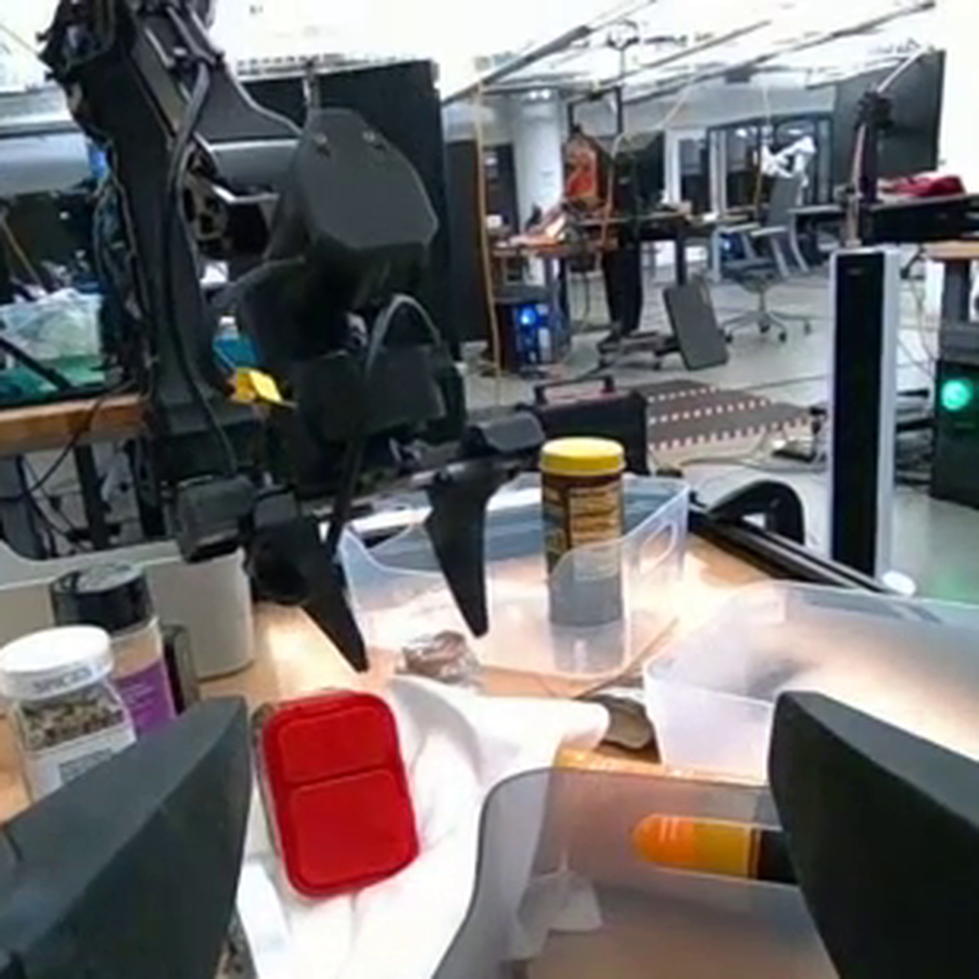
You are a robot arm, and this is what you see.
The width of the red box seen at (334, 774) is 0.049 meters.
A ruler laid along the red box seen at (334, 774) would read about 0.070 meters.
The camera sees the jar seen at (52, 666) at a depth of 0.396 meters.
